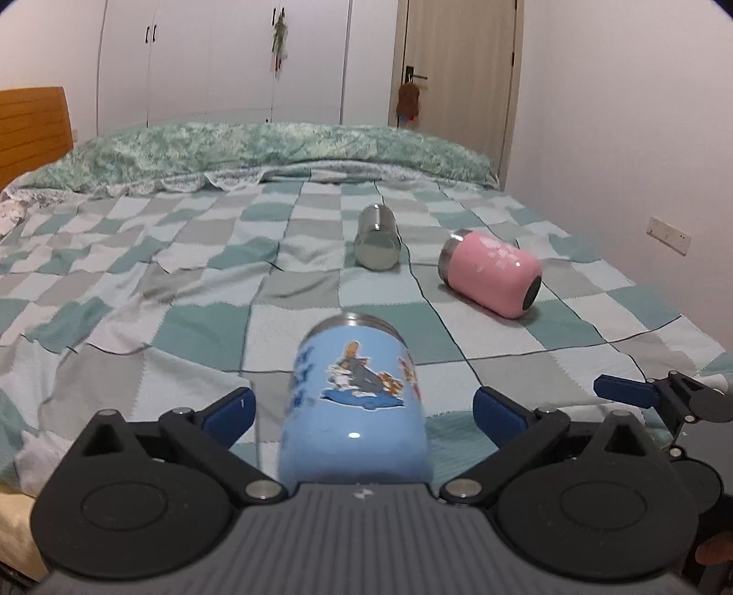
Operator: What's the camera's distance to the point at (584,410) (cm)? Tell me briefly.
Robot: Close to 21.7 centimeters.
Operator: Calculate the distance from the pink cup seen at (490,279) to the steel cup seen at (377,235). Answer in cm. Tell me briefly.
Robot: roughly 16.1 centimeters
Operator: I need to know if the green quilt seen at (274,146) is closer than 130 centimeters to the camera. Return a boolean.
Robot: True
